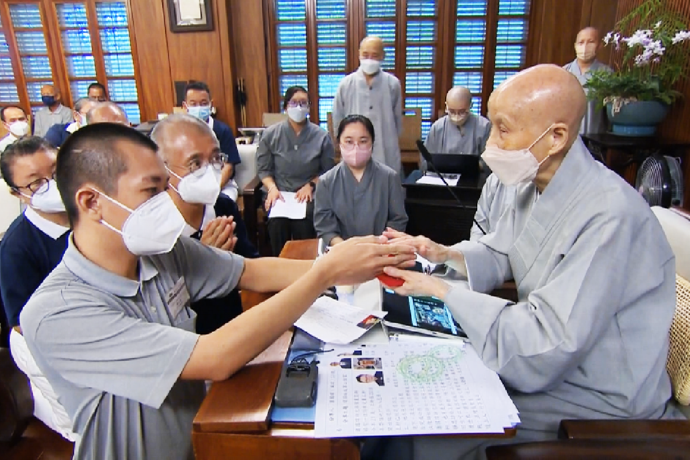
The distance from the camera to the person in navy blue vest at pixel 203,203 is 157.0 centimeters.
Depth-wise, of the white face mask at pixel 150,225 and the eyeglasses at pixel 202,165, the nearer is the white face mask.
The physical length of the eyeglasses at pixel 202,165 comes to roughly 13.5 centimeters.
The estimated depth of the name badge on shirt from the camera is 115.1 centimeters.
